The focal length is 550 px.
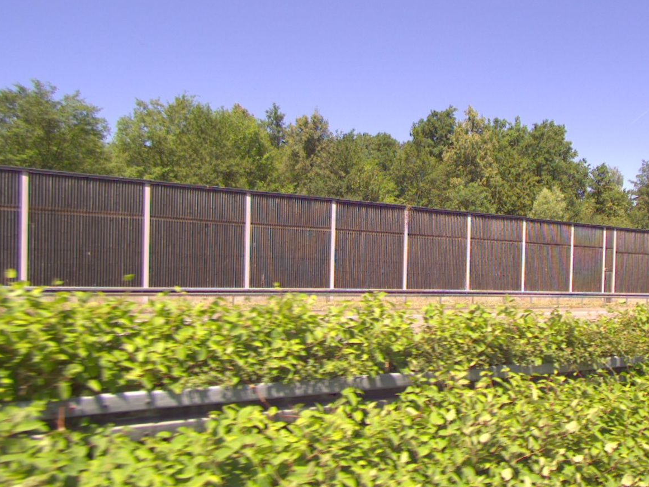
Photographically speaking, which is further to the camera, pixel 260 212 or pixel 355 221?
pixel 355 221

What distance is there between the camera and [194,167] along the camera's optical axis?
37.5m

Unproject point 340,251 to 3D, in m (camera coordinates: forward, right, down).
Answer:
(26.32, 0.80, 0.39)

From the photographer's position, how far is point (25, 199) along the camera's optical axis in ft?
70.6

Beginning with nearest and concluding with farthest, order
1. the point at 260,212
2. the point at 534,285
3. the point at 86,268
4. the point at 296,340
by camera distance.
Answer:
the point at 296,340, the point at 86,268, the point at 260,212, the point at 534,285

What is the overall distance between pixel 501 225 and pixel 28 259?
73.5 ft

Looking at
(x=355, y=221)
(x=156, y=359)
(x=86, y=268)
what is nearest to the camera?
(x=156, y=359)

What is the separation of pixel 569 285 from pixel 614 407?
1233 inches

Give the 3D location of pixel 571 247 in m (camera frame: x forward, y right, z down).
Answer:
(32.44, 15.24, 0.19)

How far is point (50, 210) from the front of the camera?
71.8 ft

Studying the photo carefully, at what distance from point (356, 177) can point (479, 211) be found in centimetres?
1603

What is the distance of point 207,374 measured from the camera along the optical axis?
3.64m

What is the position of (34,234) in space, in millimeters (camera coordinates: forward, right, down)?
(21613, -10368, -253)

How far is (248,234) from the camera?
2465 cm

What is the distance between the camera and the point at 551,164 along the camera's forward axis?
5915 centimetres

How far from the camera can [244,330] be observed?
3.80m

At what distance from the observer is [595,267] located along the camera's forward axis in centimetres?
3330

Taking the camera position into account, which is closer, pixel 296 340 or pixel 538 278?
pixel 296 340

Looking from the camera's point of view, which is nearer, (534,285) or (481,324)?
(481,324)

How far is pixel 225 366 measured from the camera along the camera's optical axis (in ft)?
12.1

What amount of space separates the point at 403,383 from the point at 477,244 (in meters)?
26.7

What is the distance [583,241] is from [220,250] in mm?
22471

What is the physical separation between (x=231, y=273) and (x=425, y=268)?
391 inches
